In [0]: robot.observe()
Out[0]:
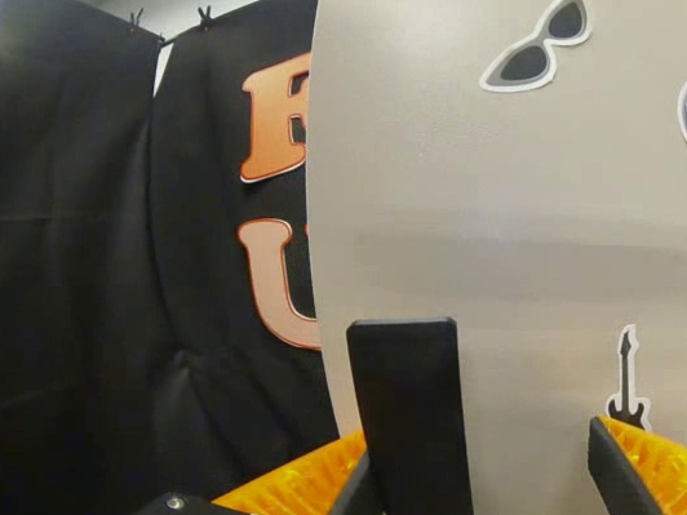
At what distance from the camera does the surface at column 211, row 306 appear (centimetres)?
about 95.4 centimetres
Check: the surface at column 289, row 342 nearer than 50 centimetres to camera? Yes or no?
no
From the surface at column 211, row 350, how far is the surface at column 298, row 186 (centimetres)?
about 47.8 centimetres
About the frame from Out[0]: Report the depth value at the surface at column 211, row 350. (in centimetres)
about 95.0 centimetres
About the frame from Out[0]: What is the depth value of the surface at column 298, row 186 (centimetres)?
about 82.2 centimetres
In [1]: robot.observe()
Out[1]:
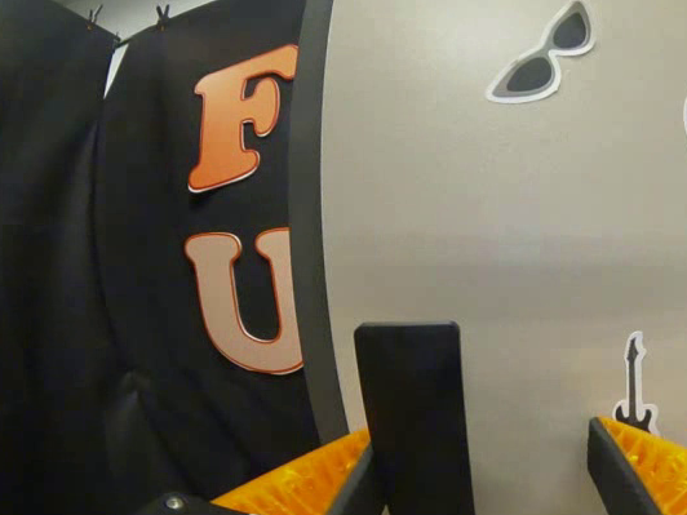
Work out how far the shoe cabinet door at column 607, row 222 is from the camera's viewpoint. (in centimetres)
about 12.3 centimetres
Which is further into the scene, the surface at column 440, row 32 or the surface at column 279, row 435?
the surface at column 279, row 435
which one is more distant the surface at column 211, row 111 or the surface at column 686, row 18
the surface at column 211, row 111
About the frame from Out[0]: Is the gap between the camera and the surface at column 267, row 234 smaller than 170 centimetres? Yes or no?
yes
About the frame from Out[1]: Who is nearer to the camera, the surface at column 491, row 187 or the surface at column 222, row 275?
the surface at column 491, row 187
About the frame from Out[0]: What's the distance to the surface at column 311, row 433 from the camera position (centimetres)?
about 86.9 centimetres
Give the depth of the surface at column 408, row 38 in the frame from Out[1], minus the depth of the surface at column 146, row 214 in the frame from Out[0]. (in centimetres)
-84.4 centimetres
